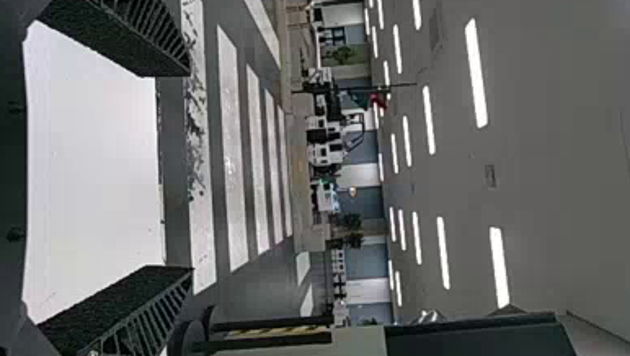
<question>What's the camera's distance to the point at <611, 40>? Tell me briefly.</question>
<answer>Roughly 203 centimeters from the viewpoint.</answer>
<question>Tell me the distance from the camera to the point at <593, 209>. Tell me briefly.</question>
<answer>I'd estimate 233 centimeters.</answer>
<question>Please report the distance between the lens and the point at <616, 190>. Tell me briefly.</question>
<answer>Depth: 210 centimeters.</answer>
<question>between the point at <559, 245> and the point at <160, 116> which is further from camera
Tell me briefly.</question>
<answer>That's the point at <559, 245>.</answer>
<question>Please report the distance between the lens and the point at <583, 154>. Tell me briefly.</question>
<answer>Maybe 237 centimeters.</answer>
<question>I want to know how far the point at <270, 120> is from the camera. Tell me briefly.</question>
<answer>527 centimeters from the camera.</answer>
